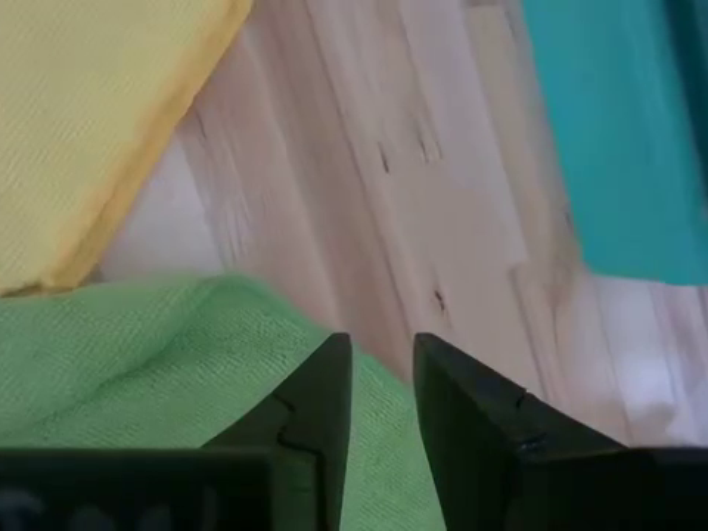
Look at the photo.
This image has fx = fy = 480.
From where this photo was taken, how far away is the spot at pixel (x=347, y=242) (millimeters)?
~224 mm
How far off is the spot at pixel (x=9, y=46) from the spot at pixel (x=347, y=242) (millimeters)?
~149 mm
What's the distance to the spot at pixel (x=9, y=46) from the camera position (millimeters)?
~160 mm
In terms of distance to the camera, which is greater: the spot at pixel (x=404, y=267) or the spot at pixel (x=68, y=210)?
the spot at pixel (x=404, y=267)
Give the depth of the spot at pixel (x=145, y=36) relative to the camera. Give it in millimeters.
~183 mm
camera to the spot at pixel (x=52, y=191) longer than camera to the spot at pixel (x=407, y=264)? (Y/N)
N
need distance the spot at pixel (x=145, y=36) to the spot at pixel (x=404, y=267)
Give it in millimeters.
~152 mm
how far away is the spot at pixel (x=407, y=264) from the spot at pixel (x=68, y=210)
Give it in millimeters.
~151 mm
